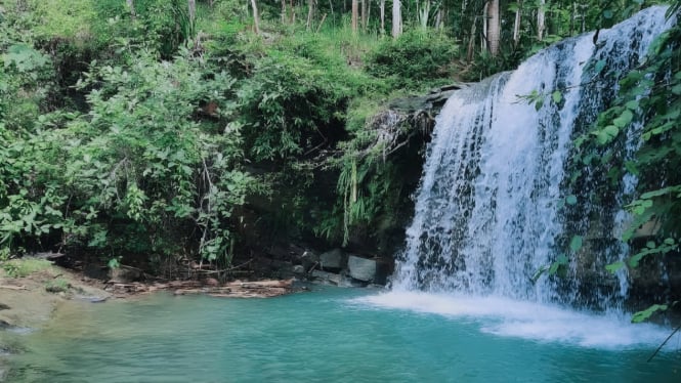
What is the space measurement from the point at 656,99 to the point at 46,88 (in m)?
11.7

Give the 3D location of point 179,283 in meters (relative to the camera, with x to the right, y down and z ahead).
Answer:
(-2.83, 1.62, 9.42)

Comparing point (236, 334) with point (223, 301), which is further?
point (223, 301)

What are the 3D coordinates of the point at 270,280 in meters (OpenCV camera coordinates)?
(-1.32, 1.68, 10.14)

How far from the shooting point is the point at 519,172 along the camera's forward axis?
28.9ft

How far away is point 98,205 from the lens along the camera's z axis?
30.6 feet

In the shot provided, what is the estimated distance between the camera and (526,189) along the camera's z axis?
28.3ft

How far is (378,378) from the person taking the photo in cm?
461

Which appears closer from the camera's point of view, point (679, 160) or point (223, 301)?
point (679, 160)

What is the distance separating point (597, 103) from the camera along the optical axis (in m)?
7.96

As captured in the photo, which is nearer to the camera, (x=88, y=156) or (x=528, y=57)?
(x=88, y=156)

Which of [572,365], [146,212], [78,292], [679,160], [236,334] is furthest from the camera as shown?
[146,212]

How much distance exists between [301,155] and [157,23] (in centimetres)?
472

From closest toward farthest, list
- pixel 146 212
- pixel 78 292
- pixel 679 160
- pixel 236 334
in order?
pixel 679 160, pixel 236 334, pixel 78 292, pixel 146 212

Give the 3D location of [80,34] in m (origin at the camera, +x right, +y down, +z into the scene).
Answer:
(-6.01, -3.63, 12.34)

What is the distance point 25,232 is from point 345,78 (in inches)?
256

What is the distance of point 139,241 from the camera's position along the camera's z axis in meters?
9.70

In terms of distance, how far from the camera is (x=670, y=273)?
23.1 ft

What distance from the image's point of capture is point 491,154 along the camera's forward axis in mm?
9297

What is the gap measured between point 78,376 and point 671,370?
5278mm

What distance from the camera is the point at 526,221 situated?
8.47 metres

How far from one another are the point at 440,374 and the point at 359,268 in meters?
5.63

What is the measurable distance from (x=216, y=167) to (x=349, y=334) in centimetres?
470
